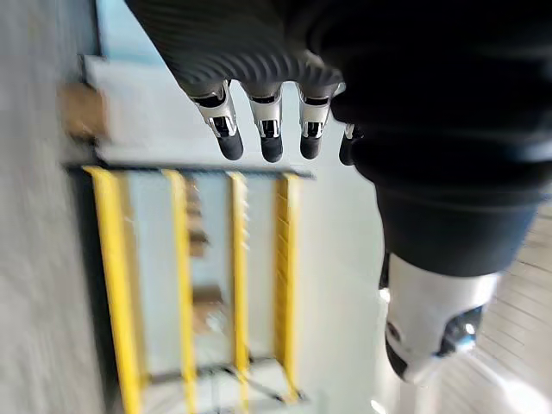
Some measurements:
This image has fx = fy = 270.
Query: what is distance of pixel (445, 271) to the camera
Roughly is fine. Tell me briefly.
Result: Somewhere near 7 cm.
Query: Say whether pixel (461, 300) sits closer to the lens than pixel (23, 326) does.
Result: yes
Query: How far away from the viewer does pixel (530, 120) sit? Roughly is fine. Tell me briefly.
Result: Maybe 5 cm.
